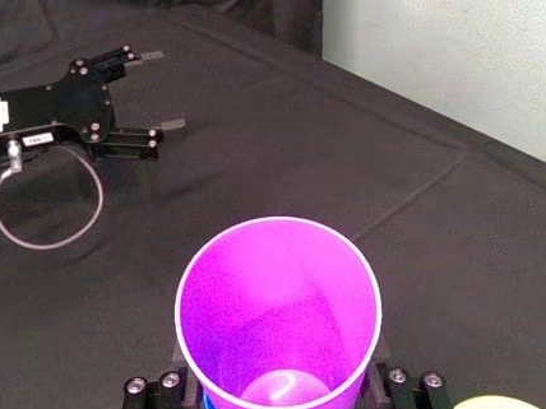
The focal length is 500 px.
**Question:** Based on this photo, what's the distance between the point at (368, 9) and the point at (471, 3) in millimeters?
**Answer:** 216 mm

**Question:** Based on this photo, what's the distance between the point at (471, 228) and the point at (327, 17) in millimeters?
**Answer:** 724 mm

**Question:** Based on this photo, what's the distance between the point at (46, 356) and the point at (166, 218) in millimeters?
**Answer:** 153 mm

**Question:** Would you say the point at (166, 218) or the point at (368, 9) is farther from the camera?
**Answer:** the point at (368, 9)

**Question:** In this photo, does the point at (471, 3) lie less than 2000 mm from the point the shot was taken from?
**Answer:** yes

